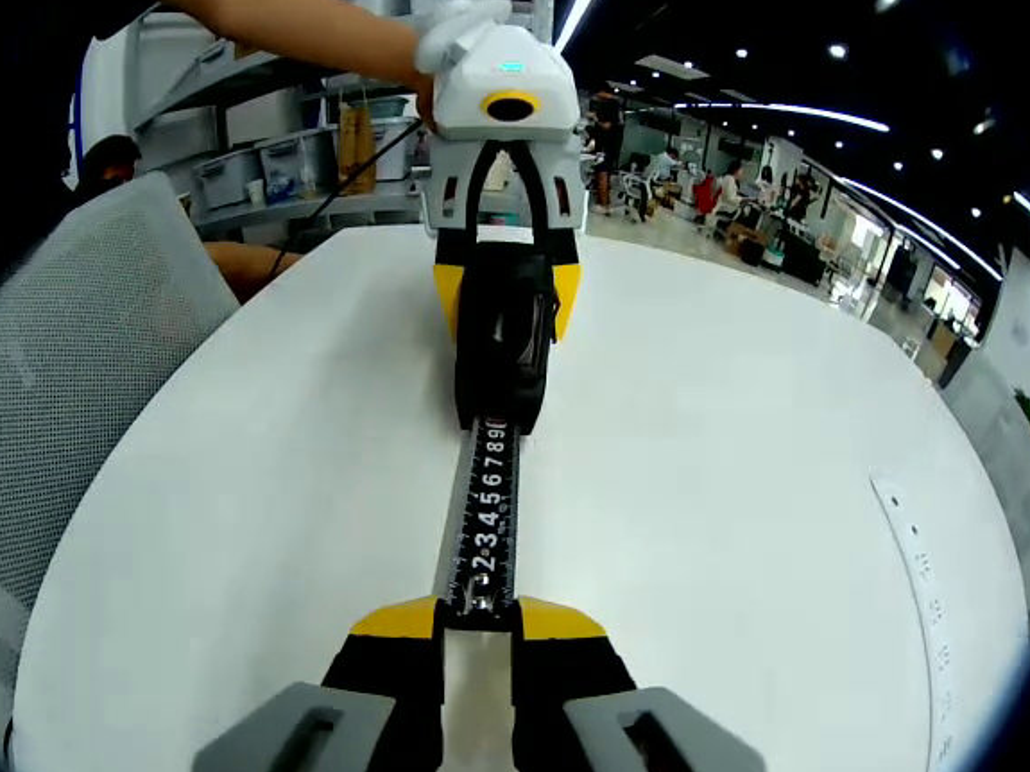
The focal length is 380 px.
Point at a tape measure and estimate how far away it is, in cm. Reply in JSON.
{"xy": [482, 574], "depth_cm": 12.8}
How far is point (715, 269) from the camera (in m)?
0.473
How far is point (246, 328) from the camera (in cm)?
28.5
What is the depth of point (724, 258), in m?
3.027
